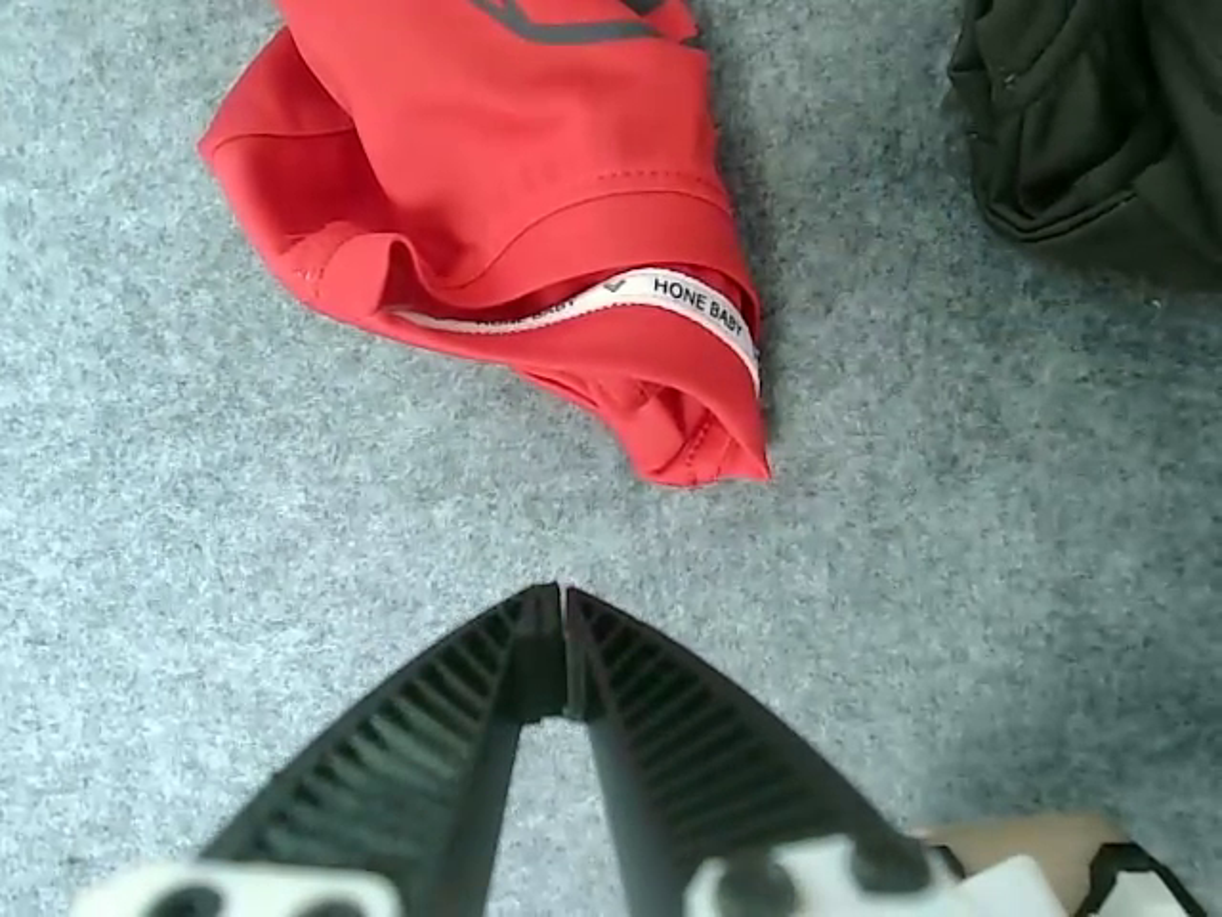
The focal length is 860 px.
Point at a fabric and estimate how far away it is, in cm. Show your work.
Position in the image: (461, 170)
Edges: (252, 242), (736, 242)
Apparent size = 736 - 252 = 484 px
Actual size ≈ 11.4 cm
Distance from the camera = focal length × actual size / apparent size = 860 × 11.4 / 484 = 20.3 cm
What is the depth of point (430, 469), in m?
0.263
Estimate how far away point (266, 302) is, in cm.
26.5
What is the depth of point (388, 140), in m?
0.202
